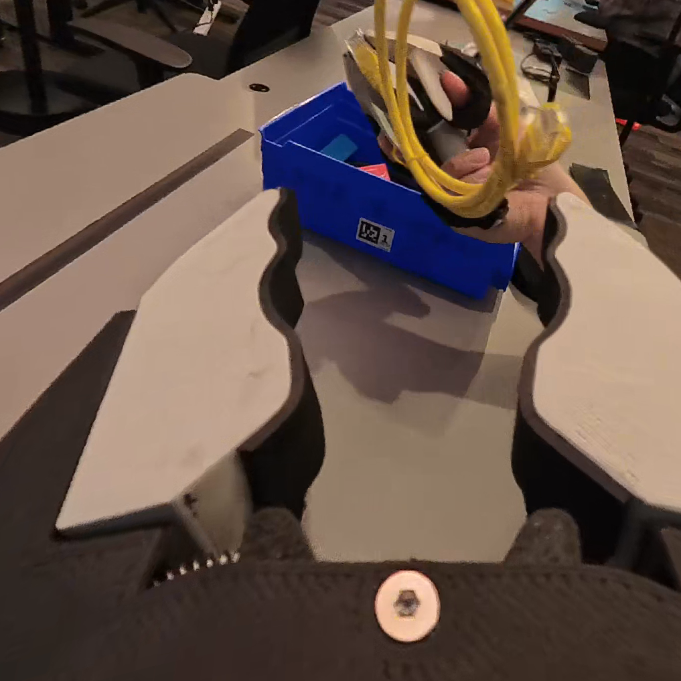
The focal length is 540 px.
1. What's the z-distance of the spot at pixel [361, 237] from the camera? Use a full sentence.
In camera coordinates, the spot at pixel [361, 237] has a depth of 57.2 centimetres.
2. Please compute the straight-line distance between the spot at pixel [618, 493] and the spot at pixel [227, 142]. Use a full sentence.
The distance of the spot at pixel [618, 493] from the spot at pixel [227, 142] is about 72.3 centimetres.
3. Checking: how far is the spot at pixel [618, 493] from my camera right now? Tell me briefly.
The spot at pixel [618, 493] sits 6.4 centimetres from the camera.
4. Is the spot at pixel [199, 576] nearer to the camera than the spot at pixel [107, 379], or the other way round? Use a full sentence.
The spot at pixel [107, 379] and the spot at pixel [199, 576] differ in depth, and the closer of them is the spot at pixel [199, 576].
5. Farther one, the spot at pixel [171, 153] or the spot at pixel [465, 272]? Use a full sentence.
Measured from the camera, the farther of the spot at pixel [171, 153] and the spot at pixel [465, 272] is the spot at pixel [171, 153].
6. please estimate depth for the spot at pixel [227, 142]
Use a full sentence.
Along the camera's viewing axis, the spot at pixel [227, 142] is 70.3 centimetres out.
7. how far away is the spot at pixel [171, 153] from the spot at pixel [107, 379]
Use a full sentence.
The estimated distance from the spot at pixel [171, 153] to the spot at pixel [107, 379] is 64.4 centimetres.
8. Distance between the spot at pixel [361, 237] and the spot at pixel [465, 272] please
Use a full sentence.
In the real scene, the spot at pixel [361, 237] and the spot at pixel [465, 272] are separated by 11.8 centimetres, point to point.
